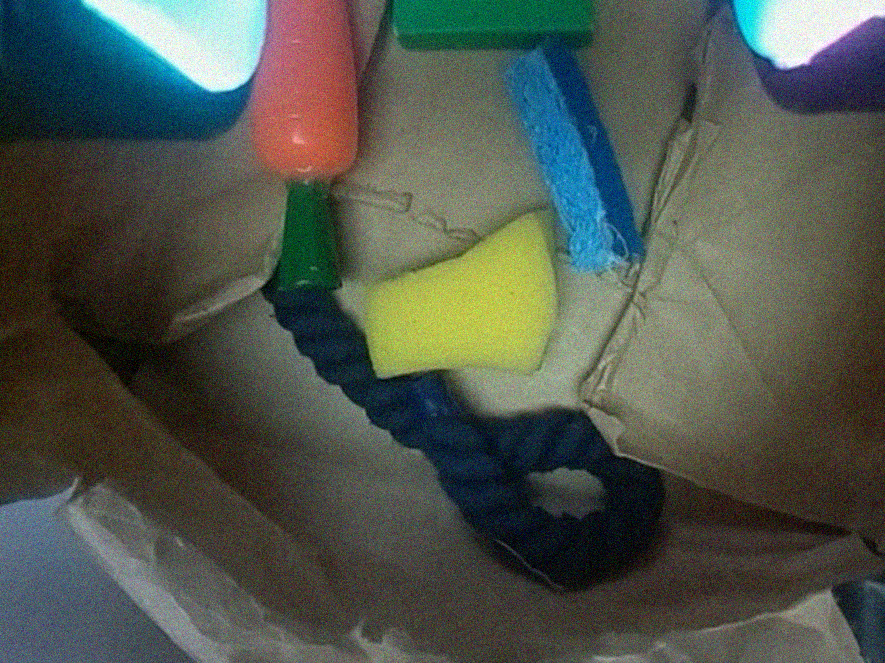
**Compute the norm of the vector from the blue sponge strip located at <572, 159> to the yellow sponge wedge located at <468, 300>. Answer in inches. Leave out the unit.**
1.9

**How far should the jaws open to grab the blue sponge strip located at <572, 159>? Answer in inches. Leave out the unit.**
0.8

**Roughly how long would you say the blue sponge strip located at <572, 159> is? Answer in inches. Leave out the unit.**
2.6

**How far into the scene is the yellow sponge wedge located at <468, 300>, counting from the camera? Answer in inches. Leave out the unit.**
6.9

